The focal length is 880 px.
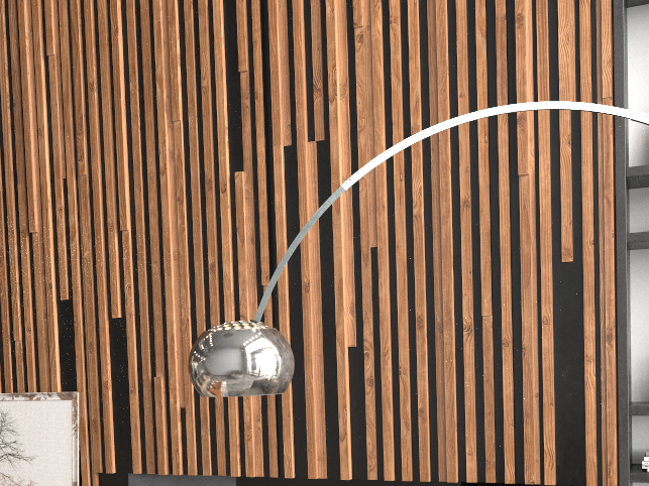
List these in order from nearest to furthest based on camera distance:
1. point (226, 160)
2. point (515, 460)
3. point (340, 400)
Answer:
point (515, 460)
point (340, 400)
point (226, 160)

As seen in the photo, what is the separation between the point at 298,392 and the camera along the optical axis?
427cm

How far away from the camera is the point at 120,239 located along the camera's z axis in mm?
4713

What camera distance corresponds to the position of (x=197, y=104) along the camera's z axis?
4.62 metres

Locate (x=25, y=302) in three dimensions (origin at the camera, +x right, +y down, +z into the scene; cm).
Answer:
(-167, 32, 488)

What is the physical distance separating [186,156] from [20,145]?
105 cm

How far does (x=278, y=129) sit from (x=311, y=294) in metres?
0.81

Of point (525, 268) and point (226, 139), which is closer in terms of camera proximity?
point (525, 268)

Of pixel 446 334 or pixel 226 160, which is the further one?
pixel 226 160

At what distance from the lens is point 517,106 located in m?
2.78

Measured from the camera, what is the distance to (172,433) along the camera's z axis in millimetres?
4453

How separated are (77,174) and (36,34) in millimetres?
797

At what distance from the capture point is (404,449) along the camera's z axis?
4026mm

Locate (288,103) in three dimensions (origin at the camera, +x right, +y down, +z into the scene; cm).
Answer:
(-18, -66, 444)

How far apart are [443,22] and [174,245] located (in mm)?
1651

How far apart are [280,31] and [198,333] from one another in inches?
59.2

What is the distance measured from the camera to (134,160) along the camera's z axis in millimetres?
4706

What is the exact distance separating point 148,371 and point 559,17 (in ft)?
8.28

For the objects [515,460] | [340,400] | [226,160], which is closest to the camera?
[515,460]

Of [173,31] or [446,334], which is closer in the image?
[446,334]

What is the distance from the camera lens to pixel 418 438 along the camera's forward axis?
13.2 ft

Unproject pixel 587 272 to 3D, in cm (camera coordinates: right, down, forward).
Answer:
(110, 13, 384)

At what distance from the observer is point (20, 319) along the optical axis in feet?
16.1
